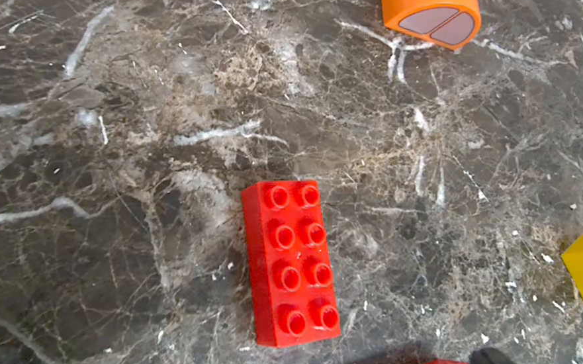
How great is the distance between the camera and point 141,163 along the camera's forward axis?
192 mm

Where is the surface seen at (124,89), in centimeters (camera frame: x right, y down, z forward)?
(-7.8, -4.0, 19.4)

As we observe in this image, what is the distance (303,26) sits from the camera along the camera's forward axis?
25.7 centimetres

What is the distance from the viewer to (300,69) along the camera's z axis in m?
0.248

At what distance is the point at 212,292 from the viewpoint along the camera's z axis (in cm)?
19.8

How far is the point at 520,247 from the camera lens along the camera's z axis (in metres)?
0.303

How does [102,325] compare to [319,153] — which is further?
[319,153]

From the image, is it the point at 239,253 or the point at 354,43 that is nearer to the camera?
the point at 239,253

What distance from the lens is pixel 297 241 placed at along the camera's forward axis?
20.3cm

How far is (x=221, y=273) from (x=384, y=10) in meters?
0.194

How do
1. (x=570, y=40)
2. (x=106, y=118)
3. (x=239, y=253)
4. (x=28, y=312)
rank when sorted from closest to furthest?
(x=28, y=312) < (x=106, y=118) < (x=239, y=253) < (x=570, y=40)

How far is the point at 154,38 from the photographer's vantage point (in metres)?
0.207

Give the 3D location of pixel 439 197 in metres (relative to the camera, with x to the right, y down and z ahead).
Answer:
(0.086, 0.007, 0.279)

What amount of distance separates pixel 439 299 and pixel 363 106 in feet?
0.351

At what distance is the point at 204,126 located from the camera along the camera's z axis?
0.211 meters

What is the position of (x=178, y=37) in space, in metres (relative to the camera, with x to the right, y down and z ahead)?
(-0.058, -0.069, 0.214)

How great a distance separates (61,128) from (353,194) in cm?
15.0

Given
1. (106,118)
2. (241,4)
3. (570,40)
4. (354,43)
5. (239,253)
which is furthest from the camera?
(570,40)

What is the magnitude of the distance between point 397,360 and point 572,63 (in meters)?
0.296

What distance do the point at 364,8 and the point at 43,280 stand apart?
234 mm

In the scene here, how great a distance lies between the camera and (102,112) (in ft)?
0.614

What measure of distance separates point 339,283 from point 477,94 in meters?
0.172

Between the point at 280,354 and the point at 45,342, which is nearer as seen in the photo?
the point at 45,342
